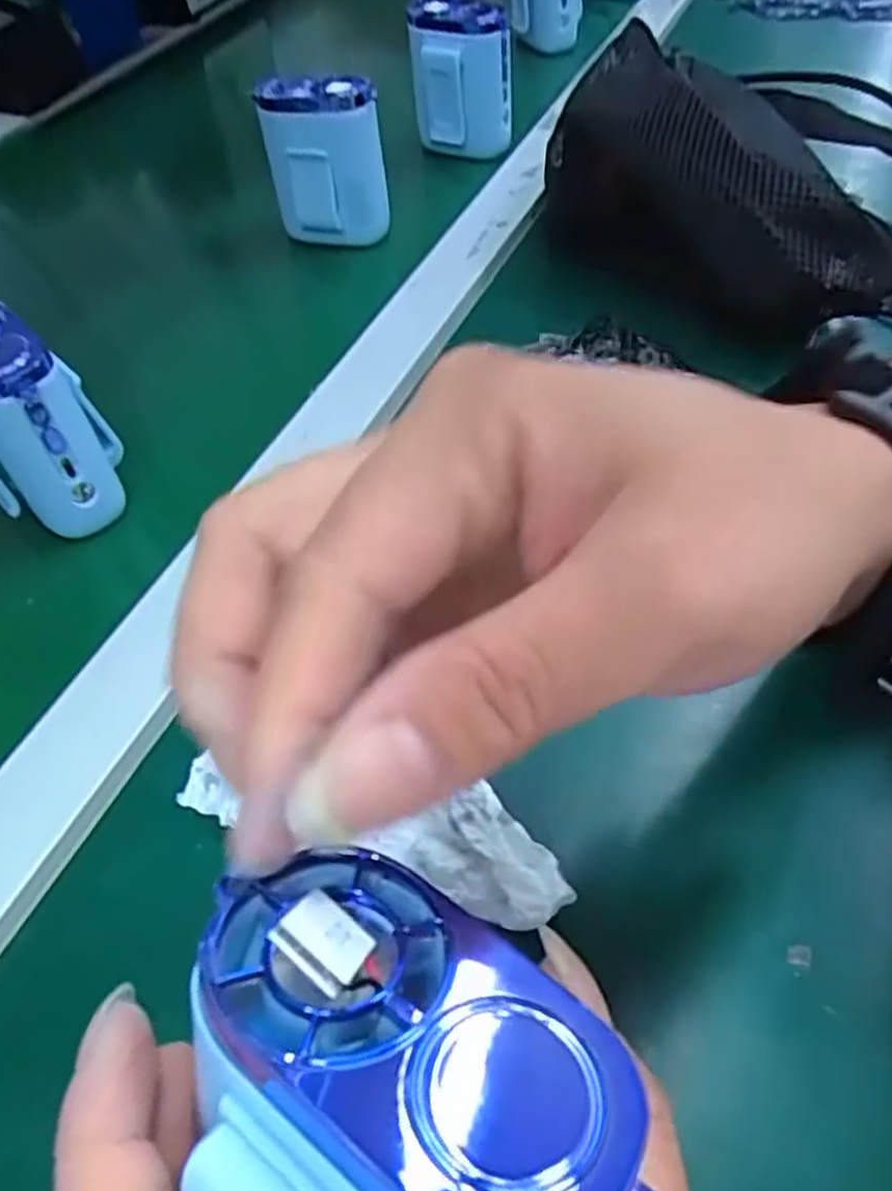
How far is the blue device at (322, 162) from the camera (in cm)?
49.1
